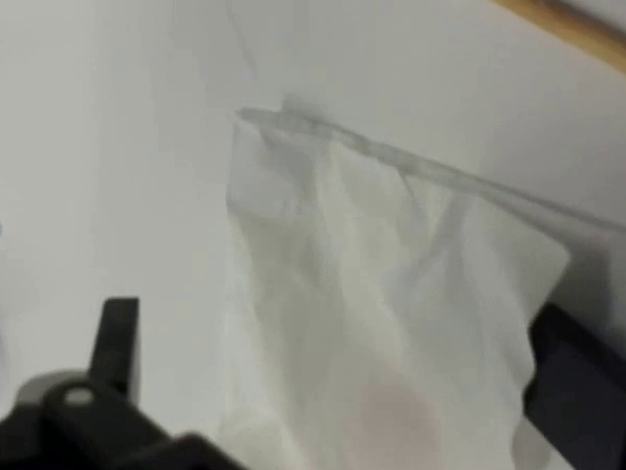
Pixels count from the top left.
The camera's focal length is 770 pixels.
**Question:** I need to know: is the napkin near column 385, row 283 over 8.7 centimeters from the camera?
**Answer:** yes

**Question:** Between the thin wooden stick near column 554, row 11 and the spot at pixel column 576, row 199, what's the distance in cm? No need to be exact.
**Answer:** approx. 4 centimeters

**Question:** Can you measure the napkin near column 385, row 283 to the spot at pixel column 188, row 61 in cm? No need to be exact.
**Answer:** approx. 9 centimeters

